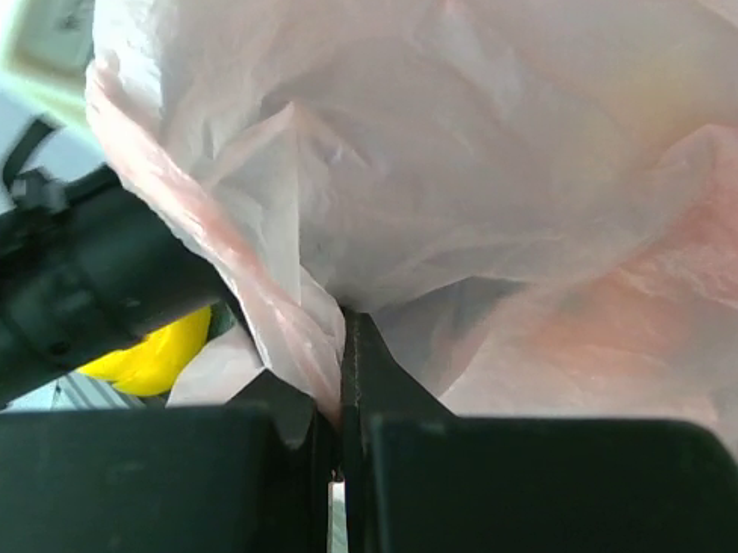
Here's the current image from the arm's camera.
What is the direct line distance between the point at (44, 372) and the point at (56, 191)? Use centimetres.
5.8 cm.
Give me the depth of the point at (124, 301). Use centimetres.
18.3 cm.
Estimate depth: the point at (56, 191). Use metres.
0.187 m.
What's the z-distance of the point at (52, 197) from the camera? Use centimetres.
18.4 cm.
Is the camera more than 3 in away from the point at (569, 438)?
No.
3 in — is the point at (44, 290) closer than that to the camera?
No.
